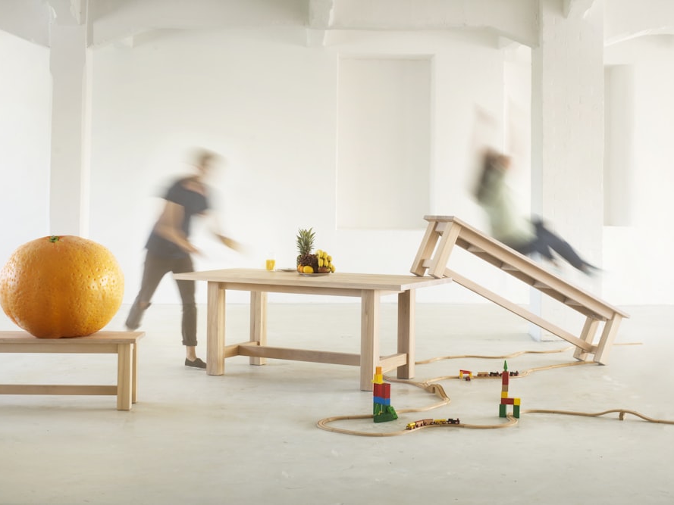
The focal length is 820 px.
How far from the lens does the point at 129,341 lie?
13.7 ft

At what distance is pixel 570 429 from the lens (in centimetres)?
399

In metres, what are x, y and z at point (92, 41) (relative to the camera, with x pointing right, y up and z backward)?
(-2.44, 2.10, -8.14)

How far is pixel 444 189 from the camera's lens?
11.0 meters

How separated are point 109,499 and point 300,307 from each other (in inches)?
293

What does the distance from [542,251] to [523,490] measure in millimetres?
5145

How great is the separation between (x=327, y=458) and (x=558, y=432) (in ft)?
3.98

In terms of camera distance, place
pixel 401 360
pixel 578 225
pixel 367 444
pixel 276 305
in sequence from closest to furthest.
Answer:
pixel 367 444 → pixel 401 360 → pixel 578 225 → pixel 276 305

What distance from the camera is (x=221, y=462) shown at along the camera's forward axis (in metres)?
3.29

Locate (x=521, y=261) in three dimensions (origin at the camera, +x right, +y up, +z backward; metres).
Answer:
(1.35, -0.07, -6.04)

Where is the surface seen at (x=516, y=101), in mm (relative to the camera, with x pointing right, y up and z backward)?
(2484, 2087, -11432)

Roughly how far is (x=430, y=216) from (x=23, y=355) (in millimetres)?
3182

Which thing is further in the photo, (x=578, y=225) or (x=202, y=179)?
(x=578, y=225)

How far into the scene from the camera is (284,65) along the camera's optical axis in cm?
1088

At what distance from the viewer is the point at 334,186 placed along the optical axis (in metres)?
10.9

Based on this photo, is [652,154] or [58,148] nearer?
[58,148]

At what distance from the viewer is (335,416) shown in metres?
4.16

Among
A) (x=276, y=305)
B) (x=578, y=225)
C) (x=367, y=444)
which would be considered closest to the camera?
(x=367, y=444)

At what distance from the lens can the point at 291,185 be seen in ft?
35.9

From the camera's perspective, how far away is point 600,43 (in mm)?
7681

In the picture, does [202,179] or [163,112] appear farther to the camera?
[163,112]

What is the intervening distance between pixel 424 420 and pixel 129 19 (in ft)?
18.6

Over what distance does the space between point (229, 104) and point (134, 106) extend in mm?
1252
